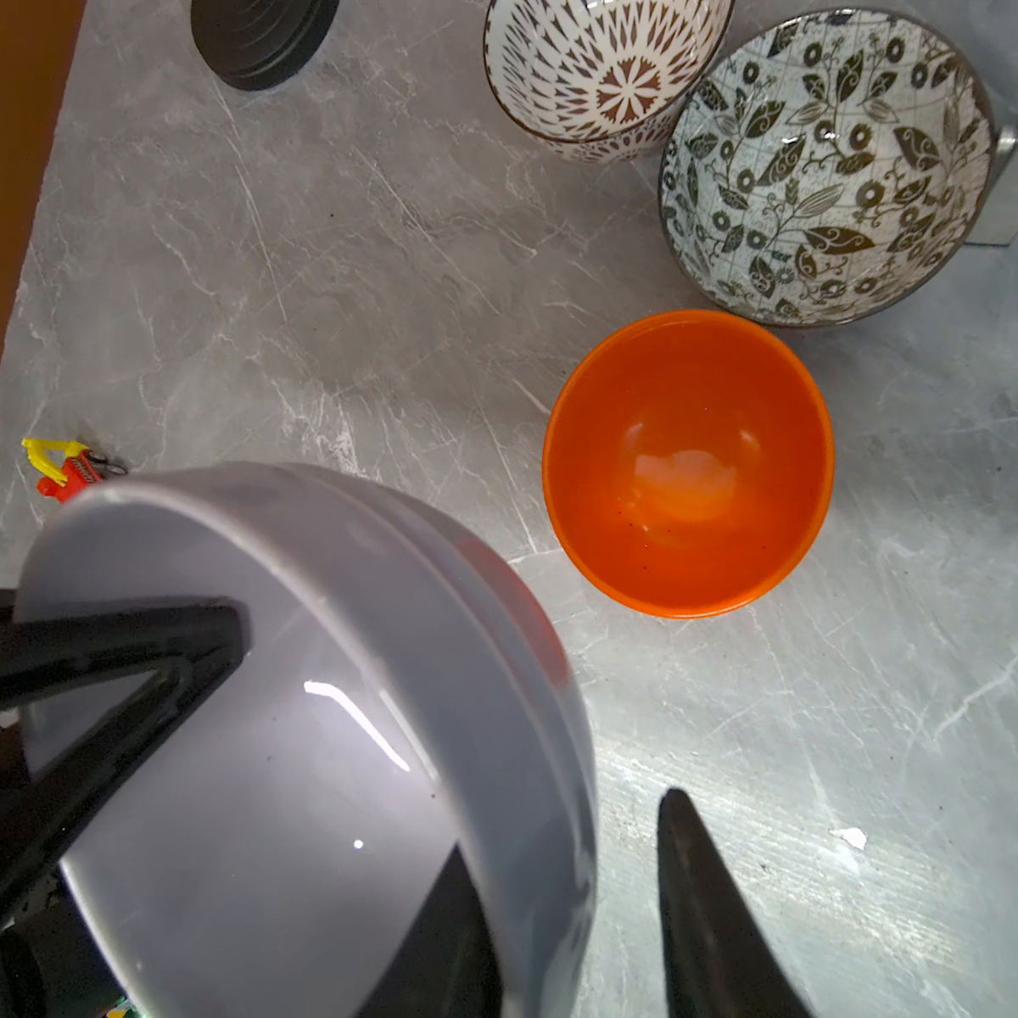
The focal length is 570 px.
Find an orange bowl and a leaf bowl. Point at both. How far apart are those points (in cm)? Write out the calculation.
Orange bowl: at (691, 443), depth ≈ 25.5 cm
Leaf bowl: at (827, 157), depth ≈ 25.3 cm
Gap in the image plane ≈ 13.2 cm
Depth gap = 25.5 - 25.3 = 0.2 cm
Straight-line distance = sqrt(gap in the image plane^2 + depth gap^2) = sqrt(13.2^2 + 0.2^2) = 13.2 cm
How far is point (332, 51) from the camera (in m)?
0.37
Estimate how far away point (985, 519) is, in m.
0.23
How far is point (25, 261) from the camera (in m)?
0.44
